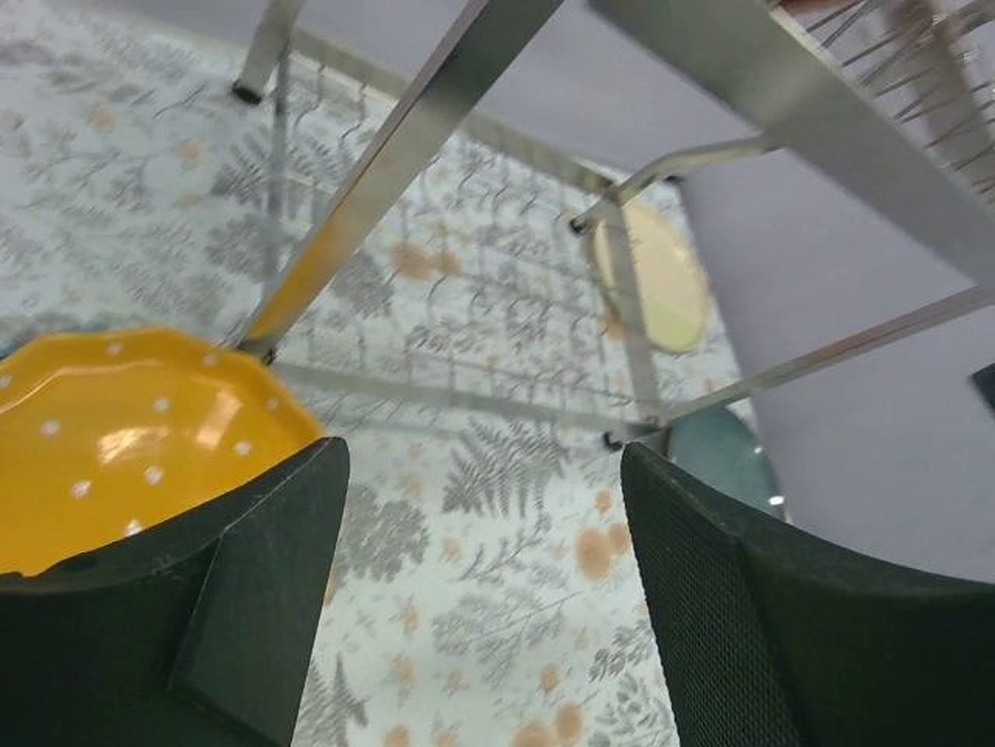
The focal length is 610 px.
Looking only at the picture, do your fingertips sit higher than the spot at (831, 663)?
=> Yes.
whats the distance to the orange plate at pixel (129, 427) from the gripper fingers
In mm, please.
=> 243mm.
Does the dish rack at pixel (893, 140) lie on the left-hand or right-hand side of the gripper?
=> Right.
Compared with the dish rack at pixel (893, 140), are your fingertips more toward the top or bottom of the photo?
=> Bottom.
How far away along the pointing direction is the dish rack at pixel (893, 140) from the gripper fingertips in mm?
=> 137mm.
